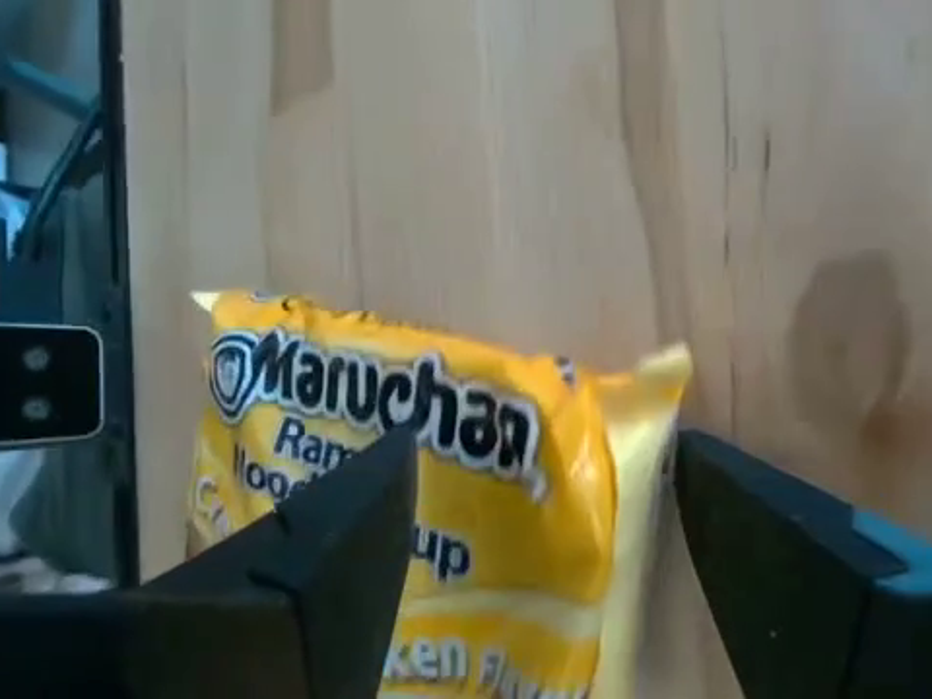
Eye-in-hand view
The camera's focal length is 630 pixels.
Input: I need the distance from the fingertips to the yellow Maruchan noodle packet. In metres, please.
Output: 0.014 meters
